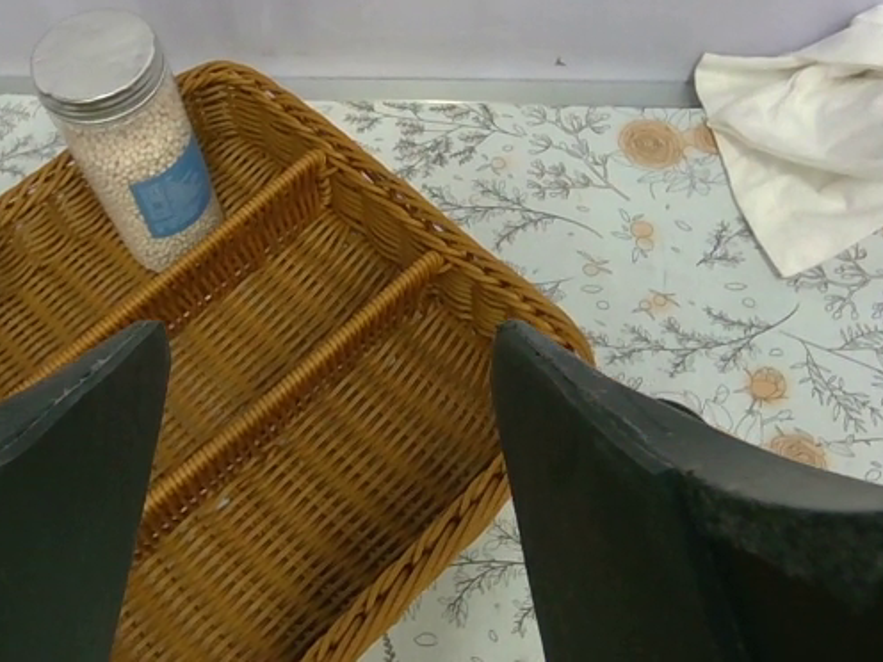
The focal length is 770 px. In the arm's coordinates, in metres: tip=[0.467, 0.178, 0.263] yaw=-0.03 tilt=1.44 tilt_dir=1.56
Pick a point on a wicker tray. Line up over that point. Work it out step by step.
Wicker tray: at (362, 492)
Going straight down, the gripper lands at: (377, 568)
Offset right in the image ≈ -0.007 m
Offset up in the image ≈ 0.037 m
Image right, in the arm's axes = (cos(yaw), sin(yaw)) = (cos(-0.03), sin(-0.03)) = (1.000, -0.030)
Image up, in the arm's axes = (-sin(yaw), cos(yaw)) = (0.030, 1.000)
Move = offset right · image right + offset up · image up = -0.007 · (1.000, -0.030) + 0.037 · (0.030, 1.000) = (-0.006, 0.037) m
Target = tip + move = (0.467, 0.178) + (-0.006, 0.037) = (0.461, 0.215) m
Distance to move = √((-0.006)² + 0.037²) = 0.037 m
Lined up before moving (within 0.02 m)? 0.037 ≥ 0.02, so no
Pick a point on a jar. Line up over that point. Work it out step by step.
Jar: at (104, 79)
Going straight down, the gripper lands at: (377, 568)
Offset right in the image ≈ -0.104 m
Offset up in the image ≈ 0.169 m
Image right, in the arm's axes = (cos(yaw), sin(yaw)) = (cos(-0.03), sin(-0.03)) = (1.000, -0.030)
Image up, in the arm's axes = (-sin(yaw), cos(yaw)) = (0.030, 1.000)
Move = offset right · image right + offset up · image up = -0.104 · (1.000, -0.030) + 0.169 · (0.030, 1.000) = (-0.099, 0.172) m
Target = tip + move = (0.467, 0.178) + (-0.099, 0.172) = (0.368, 0.350) m
Distance to move = √((-0.099)² + 0.172²) = 0.198 m
Lined up before moving (within 0.02 m)? 0.198 ≥ 0.02, so no
